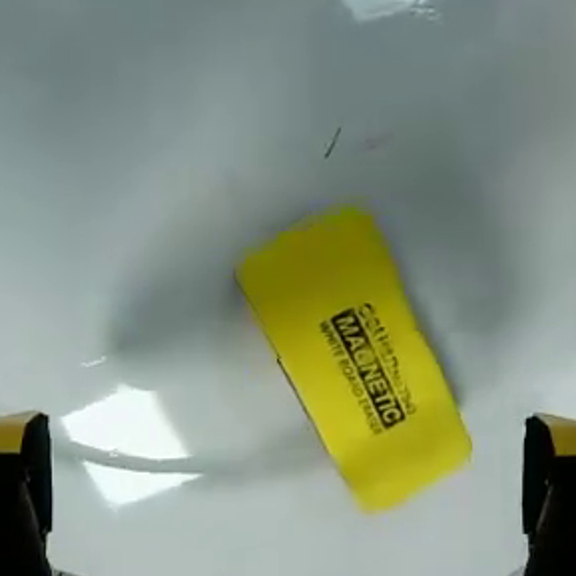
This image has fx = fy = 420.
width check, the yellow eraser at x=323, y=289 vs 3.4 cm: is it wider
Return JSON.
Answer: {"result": true}
